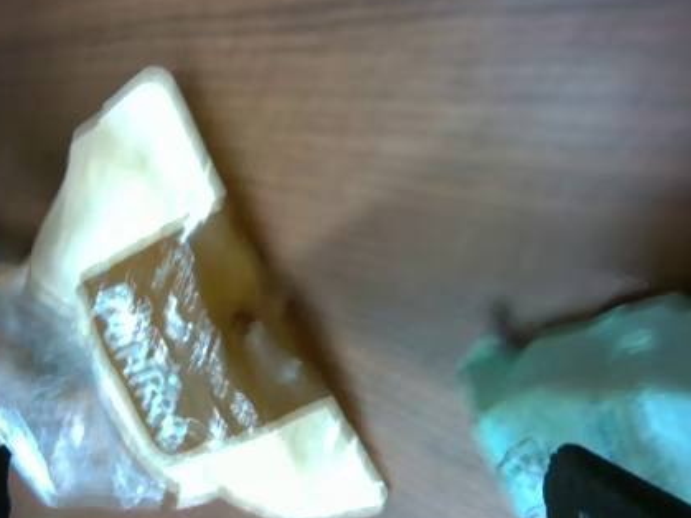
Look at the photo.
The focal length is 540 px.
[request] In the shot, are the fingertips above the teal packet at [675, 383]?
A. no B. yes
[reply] A
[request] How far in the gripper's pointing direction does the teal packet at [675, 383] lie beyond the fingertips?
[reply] 1.1 cm
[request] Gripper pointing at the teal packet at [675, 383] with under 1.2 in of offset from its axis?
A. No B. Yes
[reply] A
